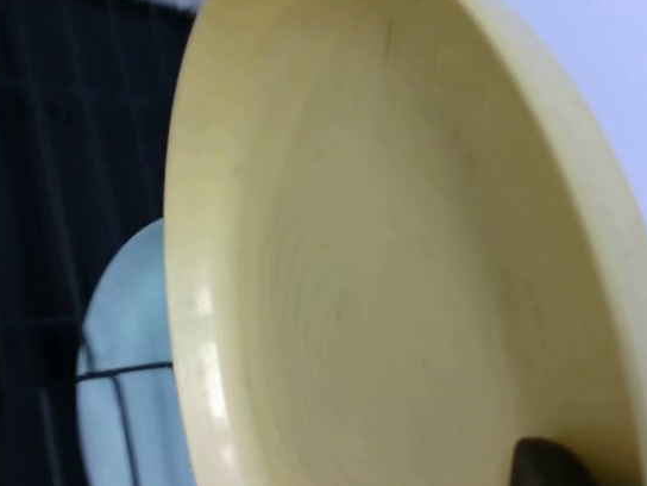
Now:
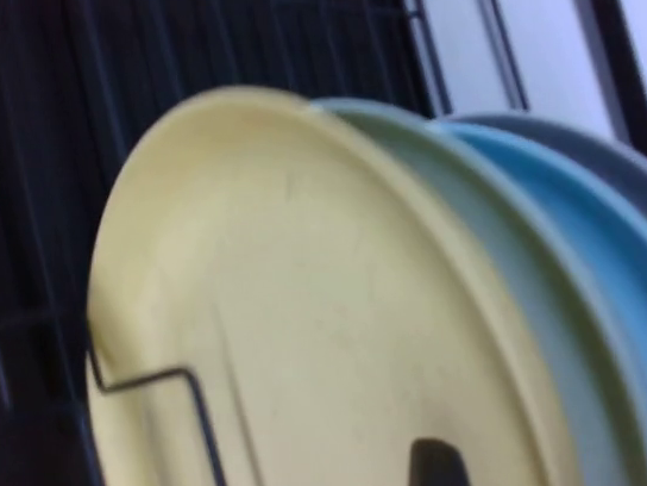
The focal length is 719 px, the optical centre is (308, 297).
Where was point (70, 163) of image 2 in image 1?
[18, 210]
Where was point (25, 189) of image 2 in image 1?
out of view
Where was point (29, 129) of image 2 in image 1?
out of view
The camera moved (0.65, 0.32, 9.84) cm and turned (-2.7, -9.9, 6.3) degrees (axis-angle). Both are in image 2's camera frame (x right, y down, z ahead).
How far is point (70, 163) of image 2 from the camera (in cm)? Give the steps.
Same point in image 1: (18, 210)
Lens distortion: small
With the camera's turn undone = (18, 210) rotated by (2.7, 9.9, -6.3) degrees = (144, 205)
Shift in x = 144 - 70 = 74 px
Pixels from centre = 144 - 308 = -164 px
Depth = (focal length * move right - pixels from centre * move ahead) / shift = (719 * 0.65 - (-164) * 9.84) / 74 = (467.35 - (-1613.76)) / 74 = 2081.11 / 74 = 28.1 cm
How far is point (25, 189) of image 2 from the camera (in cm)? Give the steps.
Same point in image 1: out of view, so can't triangulate
Depth ≈ 26.8 cm
